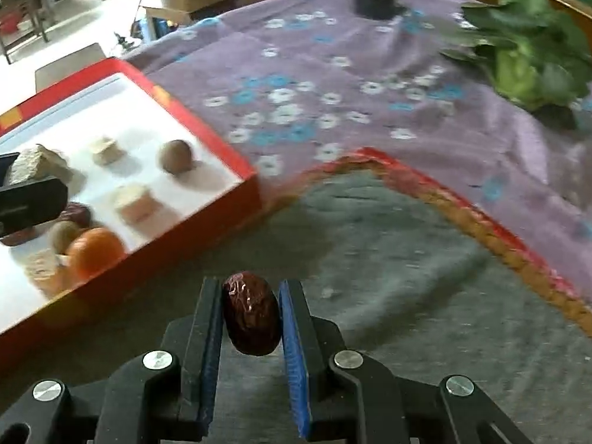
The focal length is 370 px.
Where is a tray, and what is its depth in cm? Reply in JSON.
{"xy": [193, 236], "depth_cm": 20.1}
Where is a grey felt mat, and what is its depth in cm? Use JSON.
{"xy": [418, 280], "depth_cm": 18.1}
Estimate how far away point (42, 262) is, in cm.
19.6
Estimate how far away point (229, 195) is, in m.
0.203
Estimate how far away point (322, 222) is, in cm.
21.7
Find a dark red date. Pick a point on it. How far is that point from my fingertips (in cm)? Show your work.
Where the fingertips would meet: pixel (247, 298), depth ≈ 12.9 cm
Dark red date: pixel (251, 321), depth ≈ 11.0 cm
Ahead = object depth - fingertip depth = 11.0 - 12.9 = -1.9 cm
Right of the fingertips ≈ 0.1 cm
Down from the fingertips ≈ 0.3 cm
Straight-line distance = sqrt(ahead^2 + right^2 + down^2) = sqrt((-1.9)^2 + 0.1^2 + 0.3^2) = 1.9 cm
